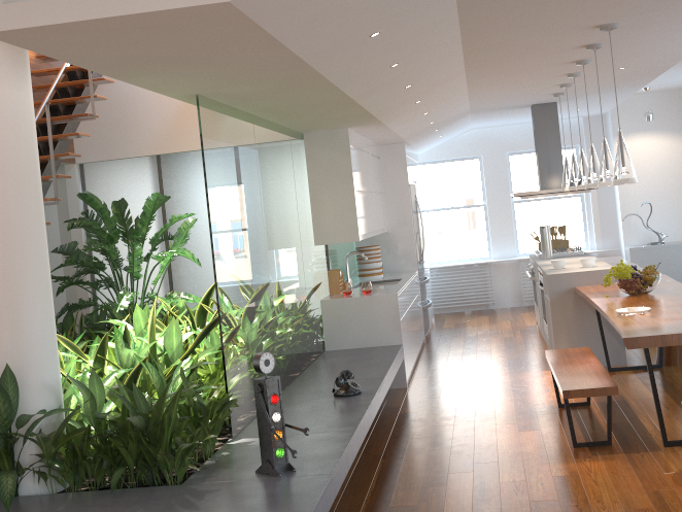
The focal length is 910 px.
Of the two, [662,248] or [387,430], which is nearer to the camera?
[387,430]

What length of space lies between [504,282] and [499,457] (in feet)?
24.4

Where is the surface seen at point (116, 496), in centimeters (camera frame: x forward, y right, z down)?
(423, -101, 108)

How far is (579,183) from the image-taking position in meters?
7.66

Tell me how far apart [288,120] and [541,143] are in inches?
162

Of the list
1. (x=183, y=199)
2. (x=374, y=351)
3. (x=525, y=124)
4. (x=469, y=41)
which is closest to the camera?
(x=469, y=41)

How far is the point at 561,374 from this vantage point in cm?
575

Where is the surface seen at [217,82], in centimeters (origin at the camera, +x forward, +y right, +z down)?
(469, -63, -89)

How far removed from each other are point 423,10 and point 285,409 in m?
2.63

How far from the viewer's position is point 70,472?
436 centimetres

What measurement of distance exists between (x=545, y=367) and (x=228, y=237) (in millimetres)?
3852

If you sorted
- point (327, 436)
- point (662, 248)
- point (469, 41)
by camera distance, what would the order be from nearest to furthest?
point (327, 436) → point (469, 41) → point (662, 248)

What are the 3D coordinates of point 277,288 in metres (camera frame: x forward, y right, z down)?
(6.45, -0.44, 0.23)

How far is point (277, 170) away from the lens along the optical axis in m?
6.79

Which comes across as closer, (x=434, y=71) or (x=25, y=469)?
(x=25, y=469)

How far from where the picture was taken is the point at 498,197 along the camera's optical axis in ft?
41.6

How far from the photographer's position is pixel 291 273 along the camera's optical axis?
6927mm

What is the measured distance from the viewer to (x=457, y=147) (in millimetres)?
12711

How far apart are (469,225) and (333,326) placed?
5.36m

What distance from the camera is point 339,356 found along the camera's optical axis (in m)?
7.55

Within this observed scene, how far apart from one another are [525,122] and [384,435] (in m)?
7.01

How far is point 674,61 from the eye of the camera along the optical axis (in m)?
7.48

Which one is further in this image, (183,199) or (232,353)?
(183,199)
